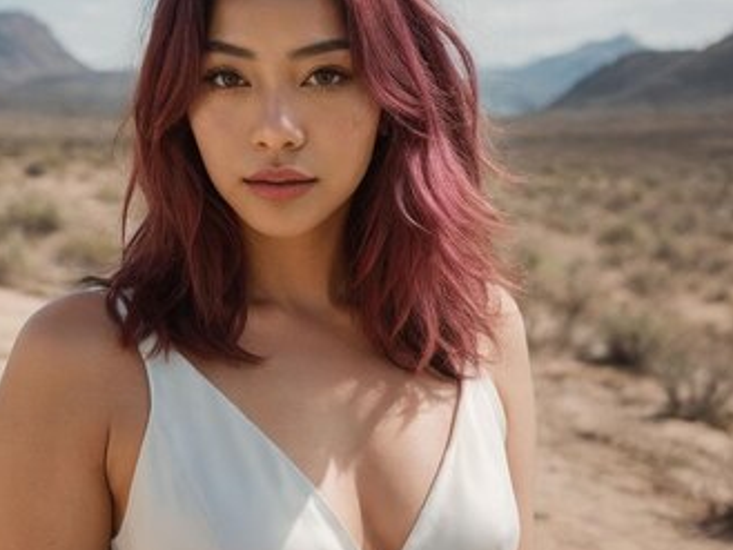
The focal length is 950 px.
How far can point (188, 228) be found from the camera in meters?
1.76

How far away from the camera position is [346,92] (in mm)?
1736

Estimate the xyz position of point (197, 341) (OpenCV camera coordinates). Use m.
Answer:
(-0.29, 0.12, 1.63)

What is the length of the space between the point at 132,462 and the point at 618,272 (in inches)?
575

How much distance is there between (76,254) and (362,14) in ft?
41.8

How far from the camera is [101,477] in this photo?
57.8 inches

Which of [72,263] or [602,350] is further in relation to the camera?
[72,263]

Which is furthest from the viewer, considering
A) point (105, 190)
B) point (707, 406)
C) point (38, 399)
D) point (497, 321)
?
point (105, 190)

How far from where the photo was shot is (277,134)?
63.9 inches

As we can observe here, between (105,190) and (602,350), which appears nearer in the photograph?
(602,350)

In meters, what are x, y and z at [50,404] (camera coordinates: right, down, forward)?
(-0.48, 0.20, 1.41)

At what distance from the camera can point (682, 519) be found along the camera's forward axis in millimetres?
5552

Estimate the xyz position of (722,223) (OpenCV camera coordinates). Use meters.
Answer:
(7.56, -1.14, 21.22)

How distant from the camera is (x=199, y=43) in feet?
5.43

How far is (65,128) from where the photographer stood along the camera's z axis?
7554cm

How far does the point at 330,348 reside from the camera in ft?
6.19

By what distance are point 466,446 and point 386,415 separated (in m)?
0.15

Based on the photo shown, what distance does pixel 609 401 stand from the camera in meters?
8.19

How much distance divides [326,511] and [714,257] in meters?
15.9

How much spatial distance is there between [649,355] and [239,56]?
323 inches

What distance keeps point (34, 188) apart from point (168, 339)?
2383 cm

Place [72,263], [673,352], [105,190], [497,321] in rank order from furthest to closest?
[105,190]
[72,263]
[673,352]
[497,321]

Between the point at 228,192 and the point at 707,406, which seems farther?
the point at 707,406
